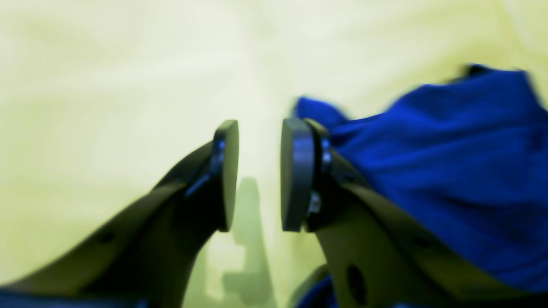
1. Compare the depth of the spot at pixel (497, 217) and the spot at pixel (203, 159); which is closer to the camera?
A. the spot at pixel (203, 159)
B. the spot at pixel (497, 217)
A
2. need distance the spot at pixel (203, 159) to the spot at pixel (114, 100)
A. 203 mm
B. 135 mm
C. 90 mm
B
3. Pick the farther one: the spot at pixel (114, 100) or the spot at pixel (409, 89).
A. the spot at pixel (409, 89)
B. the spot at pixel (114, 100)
A
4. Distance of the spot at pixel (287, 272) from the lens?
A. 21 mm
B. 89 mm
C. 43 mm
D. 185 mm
D
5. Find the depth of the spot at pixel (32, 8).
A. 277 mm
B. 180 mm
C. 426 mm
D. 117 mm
B
